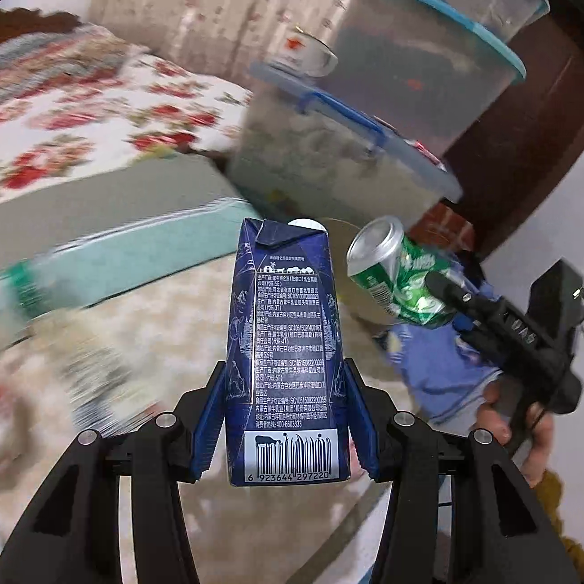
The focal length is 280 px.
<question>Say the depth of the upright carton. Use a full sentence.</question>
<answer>The camera is separated from the upright carton by 11.1 cm.</answer>
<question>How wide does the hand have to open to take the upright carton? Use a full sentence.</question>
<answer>Edge to edge, the upright carton spans 4.8 cm.</answer>
